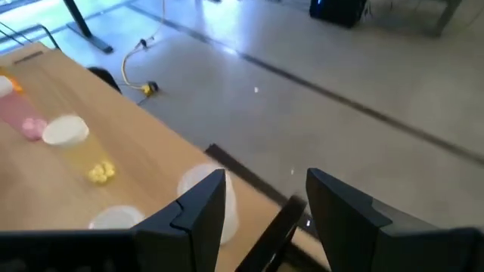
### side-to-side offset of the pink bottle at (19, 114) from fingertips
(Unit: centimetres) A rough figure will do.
left: 22 centimetres

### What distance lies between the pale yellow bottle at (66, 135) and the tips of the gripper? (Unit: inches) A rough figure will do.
6 inches

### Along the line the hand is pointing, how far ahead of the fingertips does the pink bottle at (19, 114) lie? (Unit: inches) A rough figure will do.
5 inches

